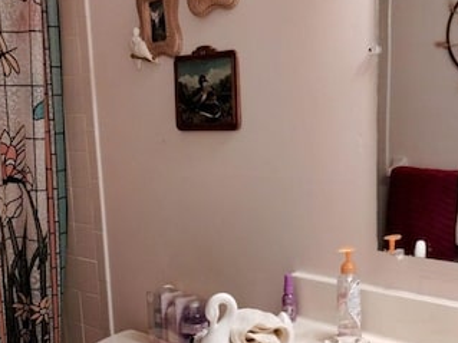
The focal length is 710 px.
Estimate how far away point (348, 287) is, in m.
1.488
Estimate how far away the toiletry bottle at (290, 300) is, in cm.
164.6
